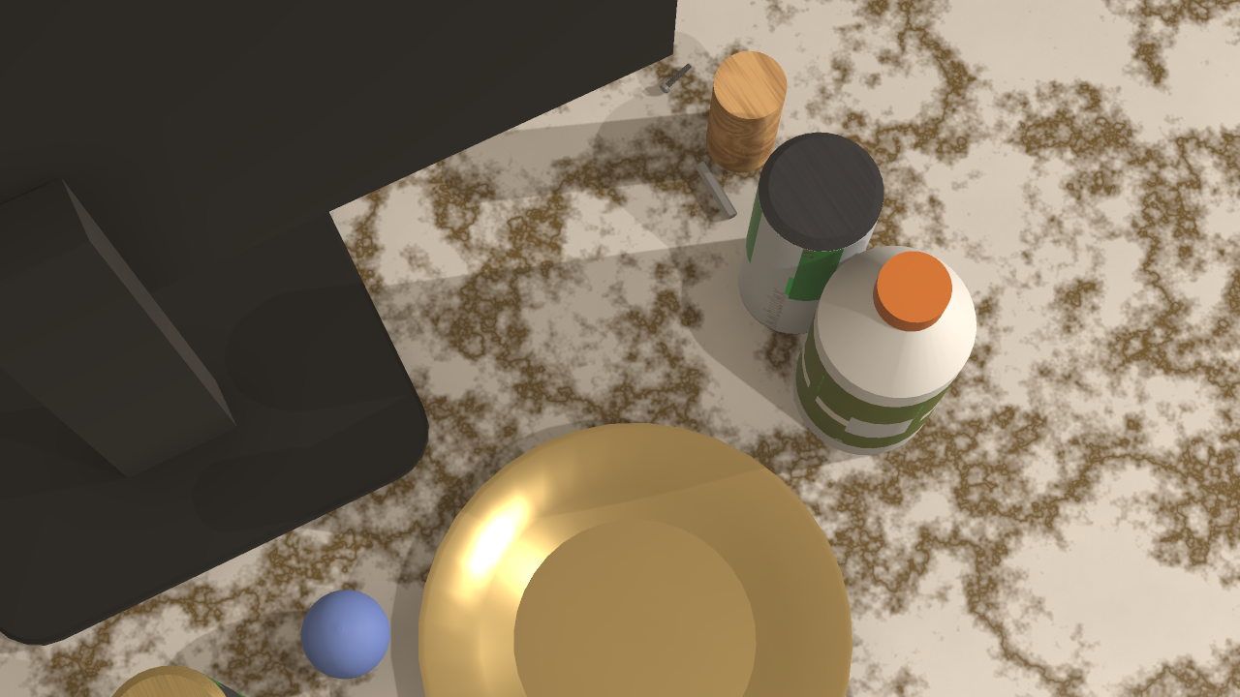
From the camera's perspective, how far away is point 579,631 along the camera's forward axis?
888 mm

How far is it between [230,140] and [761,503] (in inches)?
12.67

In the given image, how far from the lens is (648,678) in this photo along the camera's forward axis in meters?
0.882

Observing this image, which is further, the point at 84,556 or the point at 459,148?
the point at 84,556

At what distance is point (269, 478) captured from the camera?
0.900m

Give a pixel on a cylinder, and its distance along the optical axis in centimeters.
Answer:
[745, 110], 88.8 centimeters

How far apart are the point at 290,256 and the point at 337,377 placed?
0.065 m

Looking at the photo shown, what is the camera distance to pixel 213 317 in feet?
3.020

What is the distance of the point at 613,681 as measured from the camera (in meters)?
0.882

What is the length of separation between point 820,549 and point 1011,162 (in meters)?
0.223

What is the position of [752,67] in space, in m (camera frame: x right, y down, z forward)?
(0.061, -0.130, 0.894)

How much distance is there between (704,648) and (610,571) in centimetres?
5.6

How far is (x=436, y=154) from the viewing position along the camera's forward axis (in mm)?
791

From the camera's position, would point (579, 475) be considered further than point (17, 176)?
Yes

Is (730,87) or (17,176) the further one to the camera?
(730,87)

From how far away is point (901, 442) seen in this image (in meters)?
0.908

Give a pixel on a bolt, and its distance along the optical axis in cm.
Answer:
[673,79], 96.2 cm

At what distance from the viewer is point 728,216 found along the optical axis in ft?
3.092

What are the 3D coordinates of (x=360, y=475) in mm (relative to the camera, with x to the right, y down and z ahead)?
(-121, 59, 900)
